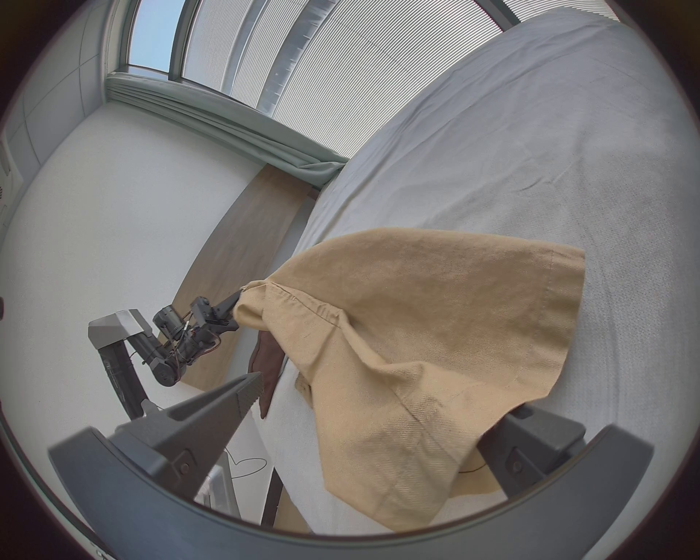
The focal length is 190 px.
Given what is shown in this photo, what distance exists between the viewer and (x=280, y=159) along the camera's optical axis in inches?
43.29

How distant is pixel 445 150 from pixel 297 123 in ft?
3.81

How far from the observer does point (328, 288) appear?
23.1cm

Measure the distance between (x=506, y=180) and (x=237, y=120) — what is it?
1.47 m

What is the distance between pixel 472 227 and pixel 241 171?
1521 mm

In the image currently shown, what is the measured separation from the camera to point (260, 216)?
1088 millimetres

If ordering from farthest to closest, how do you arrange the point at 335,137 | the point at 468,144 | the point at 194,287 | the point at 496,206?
the point at 335,137 → the point at 194,287 → the point at 468,144 → the point at 496,206

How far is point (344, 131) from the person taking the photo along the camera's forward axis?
3.275ft

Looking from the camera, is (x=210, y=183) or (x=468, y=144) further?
(x=210, y=183)

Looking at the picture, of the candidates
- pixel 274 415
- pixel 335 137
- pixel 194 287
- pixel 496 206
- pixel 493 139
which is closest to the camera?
pixel 496 206

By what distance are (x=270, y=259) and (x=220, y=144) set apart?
1054mm

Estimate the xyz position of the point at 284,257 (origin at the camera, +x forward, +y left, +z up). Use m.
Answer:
(1.126, 0.404, 0.137)

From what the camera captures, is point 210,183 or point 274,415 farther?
point 210,183

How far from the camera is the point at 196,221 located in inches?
35.57

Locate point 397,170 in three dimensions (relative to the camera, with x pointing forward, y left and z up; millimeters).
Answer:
(408, -114, 264)

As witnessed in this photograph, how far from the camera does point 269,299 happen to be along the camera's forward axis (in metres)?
0.27

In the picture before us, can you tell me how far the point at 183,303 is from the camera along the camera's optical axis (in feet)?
2.48

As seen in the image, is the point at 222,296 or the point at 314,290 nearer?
the point at 314,290

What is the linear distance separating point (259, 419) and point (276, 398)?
0.15 meters

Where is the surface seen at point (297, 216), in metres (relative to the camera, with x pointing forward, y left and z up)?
(1.265, 0.366, 0.448)

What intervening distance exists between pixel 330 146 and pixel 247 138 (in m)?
0.57

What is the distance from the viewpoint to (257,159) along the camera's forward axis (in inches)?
45.94

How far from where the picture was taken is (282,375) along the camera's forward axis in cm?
45.0
